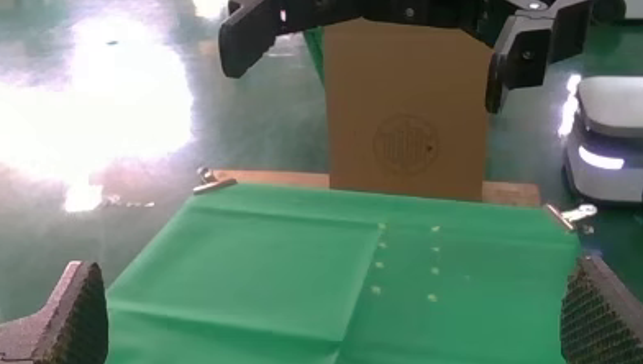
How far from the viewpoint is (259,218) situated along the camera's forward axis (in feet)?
3.522

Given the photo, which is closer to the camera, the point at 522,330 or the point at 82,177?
the point at 522,330

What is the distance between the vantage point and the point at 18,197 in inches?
96.06

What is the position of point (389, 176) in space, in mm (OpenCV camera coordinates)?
(170, -11, 1827)

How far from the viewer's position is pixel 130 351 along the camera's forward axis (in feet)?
2.648

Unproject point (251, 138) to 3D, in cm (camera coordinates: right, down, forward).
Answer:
(-28.3, -17.0, 288.8)

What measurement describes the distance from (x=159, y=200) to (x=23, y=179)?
1.790 ft

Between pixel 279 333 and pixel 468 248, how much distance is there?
1.036 feet

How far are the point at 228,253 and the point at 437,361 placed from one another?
0.336 metres

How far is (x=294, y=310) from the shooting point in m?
0.881

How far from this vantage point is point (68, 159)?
268.5 centimetres

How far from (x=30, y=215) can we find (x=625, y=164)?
1848mm

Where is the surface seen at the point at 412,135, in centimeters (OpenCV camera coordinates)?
(21.9, -11.0, 176.5)

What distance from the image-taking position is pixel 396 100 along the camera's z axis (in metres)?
1.725

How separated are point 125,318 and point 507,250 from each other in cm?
52.4

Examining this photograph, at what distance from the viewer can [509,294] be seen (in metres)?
0.914

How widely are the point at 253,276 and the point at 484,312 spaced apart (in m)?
0.301

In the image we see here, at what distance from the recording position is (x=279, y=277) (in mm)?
941

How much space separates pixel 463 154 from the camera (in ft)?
5.824
